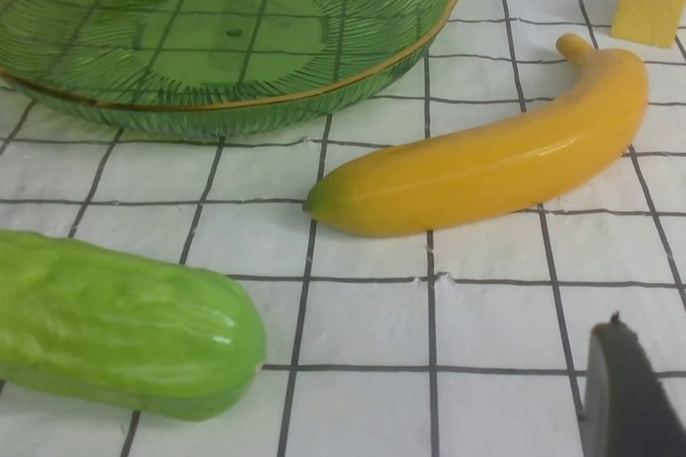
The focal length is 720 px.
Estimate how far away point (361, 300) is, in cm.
27.5
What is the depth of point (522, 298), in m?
0.277
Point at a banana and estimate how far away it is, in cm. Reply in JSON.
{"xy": [491, 158], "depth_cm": 28.9}
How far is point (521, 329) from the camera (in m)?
0.267
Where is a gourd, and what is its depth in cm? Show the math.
Pixel: (88, 320)
Opposite edges: (71, 396), (101, 247)
Size in pixels = √((101 - 71)² + (396 - 247)²) = 152 px
Actual size ≈ 4.6 cm
Distance from the camera = focal length · actual size / size in pixels = 720 · 4.6 / 152 = 21.8 cm
